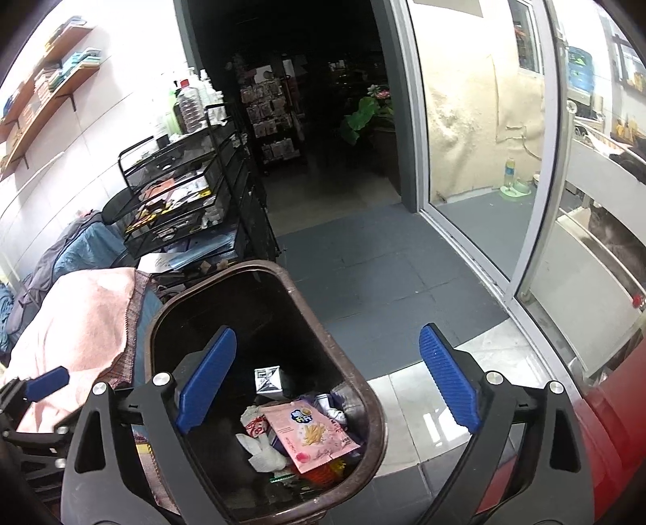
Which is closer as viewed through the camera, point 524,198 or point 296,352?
point 296,352

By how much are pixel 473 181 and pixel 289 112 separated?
2.323 metres

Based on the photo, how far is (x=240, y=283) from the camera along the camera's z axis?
1.080ft

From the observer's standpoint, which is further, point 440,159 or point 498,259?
point 440,159

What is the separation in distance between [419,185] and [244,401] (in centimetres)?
136.8

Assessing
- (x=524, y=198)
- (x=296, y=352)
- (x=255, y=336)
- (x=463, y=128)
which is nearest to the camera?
(x=255, y=336)

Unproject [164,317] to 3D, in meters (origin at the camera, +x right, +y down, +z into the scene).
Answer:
(-0.220, 0.076, 0.276)

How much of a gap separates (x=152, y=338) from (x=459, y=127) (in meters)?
1.588

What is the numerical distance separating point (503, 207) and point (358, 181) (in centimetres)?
122.6

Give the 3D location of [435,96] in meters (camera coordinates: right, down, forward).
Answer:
(0.565, -0.866, 1.013)

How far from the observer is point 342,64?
2696 millimetres

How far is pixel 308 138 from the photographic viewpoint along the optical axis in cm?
313.3

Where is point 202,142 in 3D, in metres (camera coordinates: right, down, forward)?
(-0.364, -0.344, 0.596)

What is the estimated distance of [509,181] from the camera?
1.397 m

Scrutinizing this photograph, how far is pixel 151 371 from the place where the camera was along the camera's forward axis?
208 millimetres

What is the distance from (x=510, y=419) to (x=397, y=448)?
751 millimetres

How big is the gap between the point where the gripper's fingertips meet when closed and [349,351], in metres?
0.811

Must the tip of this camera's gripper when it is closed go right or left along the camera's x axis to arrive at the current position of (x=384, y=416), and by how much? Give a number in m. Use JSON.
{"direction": "right", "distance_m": 0.040}

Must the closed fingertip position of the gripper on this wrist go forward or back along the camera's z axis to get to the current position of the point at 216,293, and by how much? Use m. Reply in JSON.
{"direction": "forward", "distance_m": 0.190}

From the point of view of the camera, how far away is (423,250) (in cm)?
121.6

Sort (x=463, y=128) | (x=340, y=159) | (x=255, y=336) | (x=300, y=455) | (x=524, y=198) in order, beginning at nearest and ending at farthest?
(x=300, y=455), (x=255, y=336), (x=463, y=128), (x=524, y=198), (x=340, y=159)

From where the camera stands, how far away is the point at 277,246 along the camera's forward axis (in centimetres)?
139.4

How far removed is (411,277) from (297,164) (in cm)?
225.4

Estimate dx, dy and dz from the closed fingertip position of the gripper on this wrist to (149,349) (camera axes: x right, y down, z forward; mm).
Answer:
(-217, 71, 101)

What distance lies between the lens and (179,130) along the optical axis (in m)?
0.625

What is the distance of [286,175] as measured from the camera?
2.631m

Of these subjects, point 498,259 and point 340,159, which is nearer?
point 498,259
